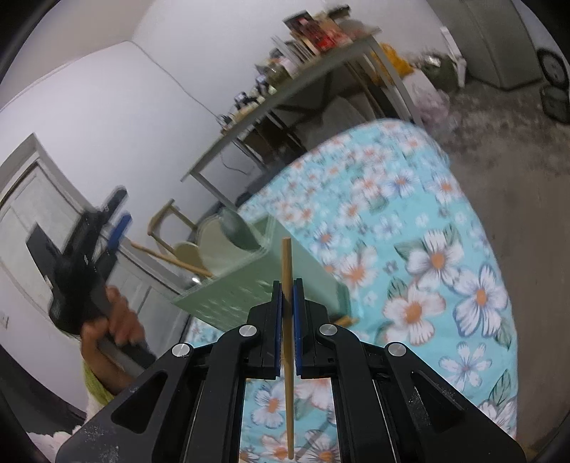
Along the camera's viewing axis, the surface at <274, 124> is 1.85m out.
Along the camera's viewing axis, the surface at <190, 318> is 1.61m out.
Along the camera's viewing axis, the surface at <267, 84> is 1.06m out.
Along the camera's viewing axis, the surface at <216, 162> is 2.01m out.
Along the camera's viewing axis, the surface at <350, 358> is 0.06m out.
